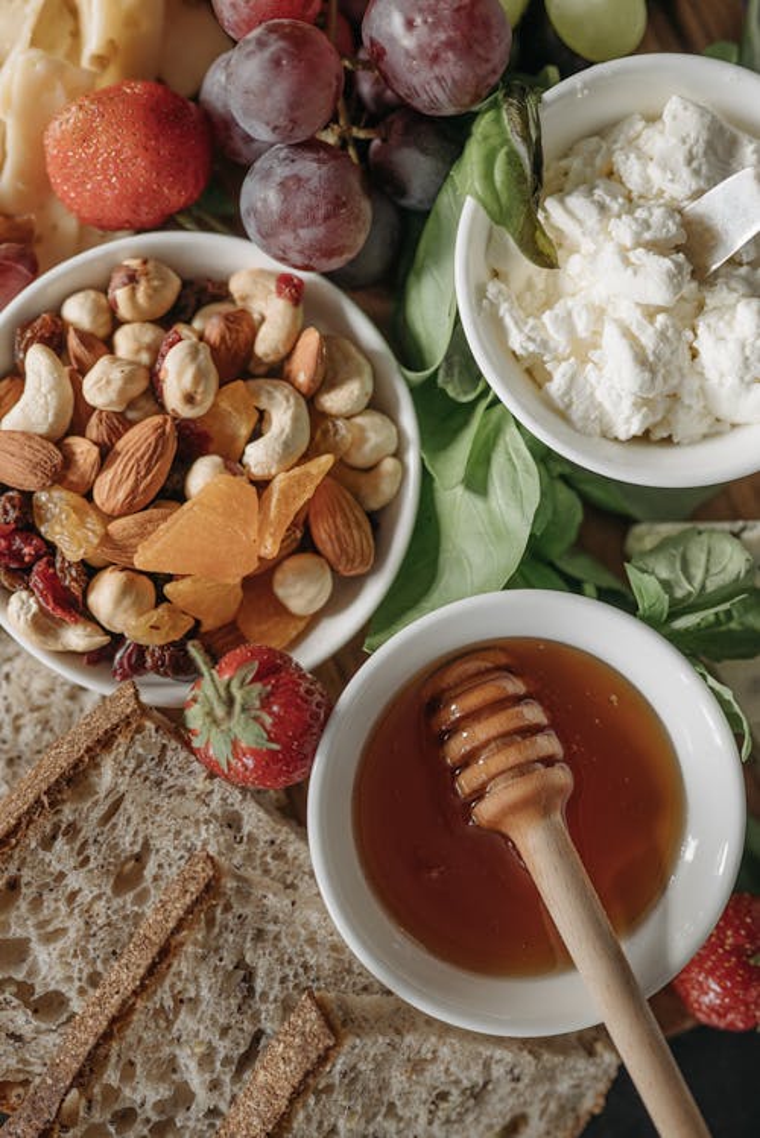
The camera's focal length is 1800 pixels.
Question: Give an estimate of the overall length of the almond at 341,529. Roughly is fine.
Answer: 1 inch

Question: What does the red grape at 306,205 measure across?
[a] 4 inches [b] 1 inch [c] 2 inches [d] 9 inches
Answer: [b]

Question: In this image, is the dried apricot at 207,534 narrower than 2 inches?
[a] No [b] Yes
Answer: [b]

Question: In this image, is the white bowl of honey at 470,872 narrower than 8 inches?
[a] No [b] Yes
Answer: [b]

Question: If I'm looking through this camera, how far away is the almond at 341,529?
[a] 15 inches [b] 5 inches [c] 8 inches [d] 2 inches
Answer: [a]

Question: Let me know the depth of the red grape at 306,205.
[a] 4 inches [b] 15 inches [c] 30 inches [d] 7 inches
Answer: [b]

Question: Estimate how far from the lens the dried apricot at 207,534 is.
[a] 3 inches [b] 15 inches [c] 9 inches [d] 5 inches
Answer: [b]

